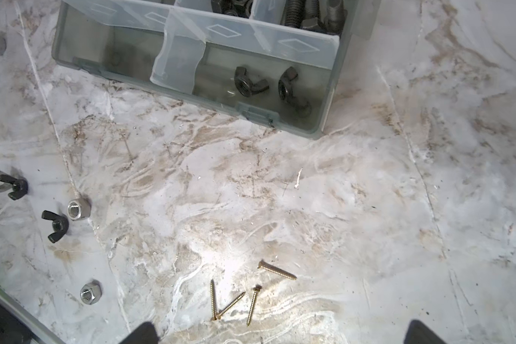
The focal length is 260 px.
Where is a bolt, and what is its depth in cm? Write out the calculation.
Pixel: (258, 287)
Endpoints: (246, 322), (258, 285)
Size in the image = sqrt((258 - 246)^2 + (322 - 285)^2) = 39 px
Actual size: about 3.9 cm
Distance = focal length * actual size / size in the image = 260 * 3.9 / 39 = 26.0 cm
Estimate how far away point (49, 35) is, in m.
0.337
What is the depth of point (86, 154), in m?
0.322
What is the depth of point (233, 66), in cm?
26.6
